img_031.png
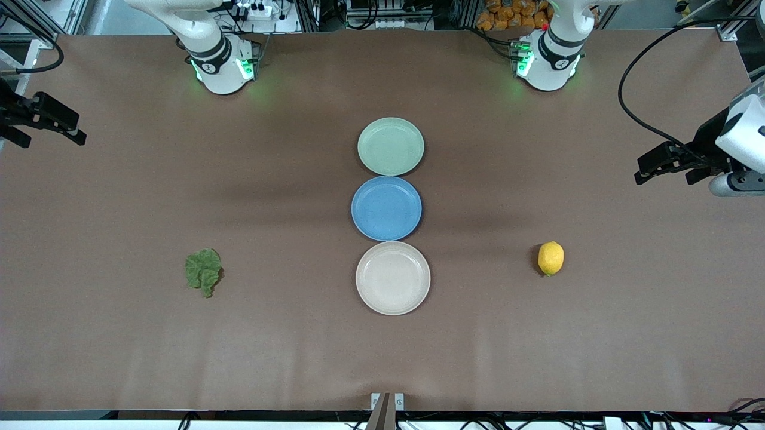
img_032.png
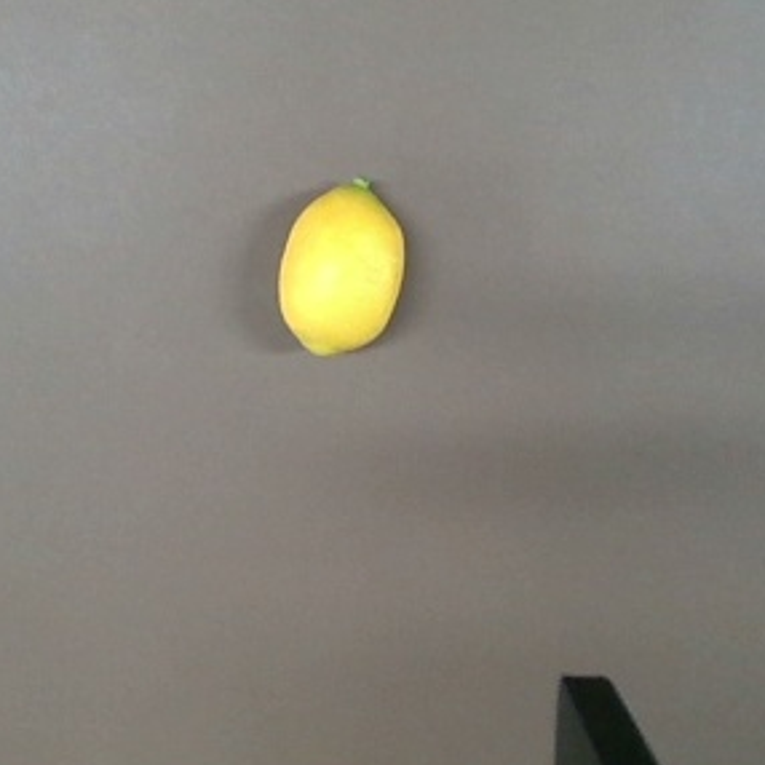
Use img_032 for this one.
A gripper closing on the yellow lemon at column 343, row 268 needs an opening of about 6 cm.
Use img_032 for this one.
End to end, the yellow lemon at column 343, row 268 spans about 9 cm.
